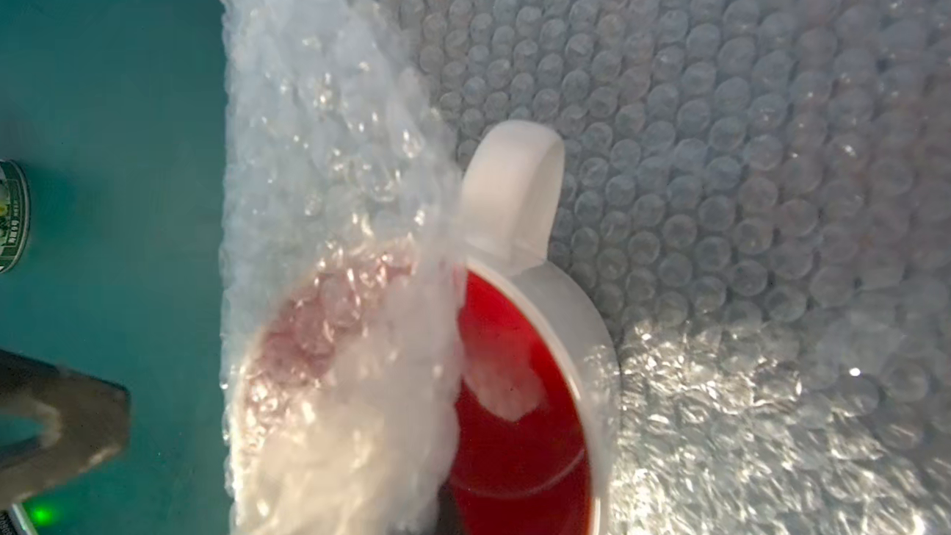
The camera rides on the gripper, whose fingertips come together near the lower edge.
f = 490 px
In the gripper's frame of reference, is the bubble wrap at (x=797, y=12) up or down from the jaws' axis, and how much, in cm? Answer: Up: 7.9 cm.
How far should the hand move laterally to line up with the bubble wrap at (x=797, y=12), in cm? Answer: Right: 10.7 cm.
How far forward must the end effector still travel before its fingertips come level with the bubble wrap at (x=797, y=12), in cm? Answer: 8.7 cm.
